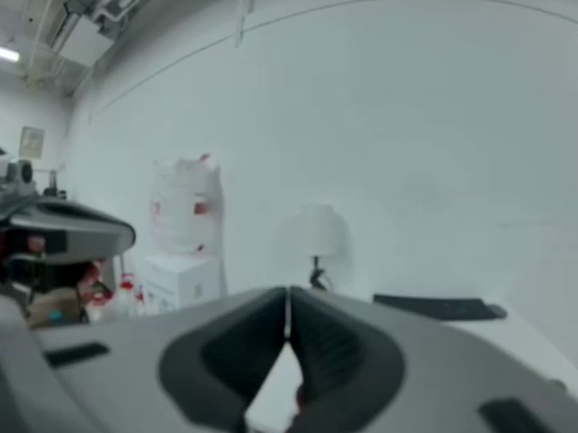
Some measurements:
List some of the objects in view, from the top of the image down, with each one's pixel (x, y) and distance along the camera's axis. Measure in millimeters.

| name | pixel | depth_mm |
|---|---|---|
| white plastic bag | [184, 192] | 878 |
| white table lamp | [320, 225] | 682 |
| white cardboard box | [170, 283] | 765 |

